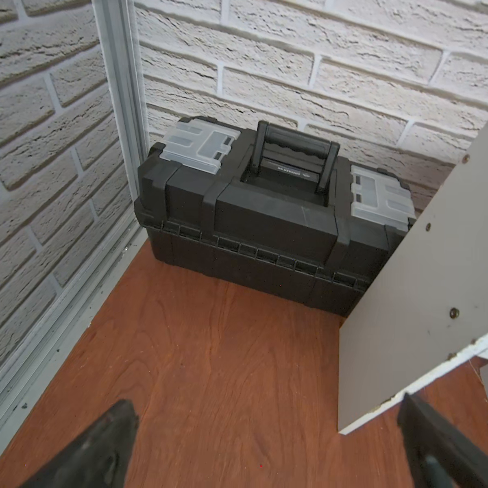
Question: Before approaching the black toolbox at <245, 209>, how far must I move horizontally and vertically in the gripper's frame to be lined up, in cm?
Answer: Move the gripper 3.4 cm left and 2.9 cm down.

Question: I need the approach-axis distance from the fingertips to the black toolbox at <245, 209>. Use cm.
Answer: Looks like 27.2 cm.

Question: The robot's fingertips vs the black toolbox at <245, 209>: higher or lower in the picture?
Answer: The robot's fingertips are lower in the picture.

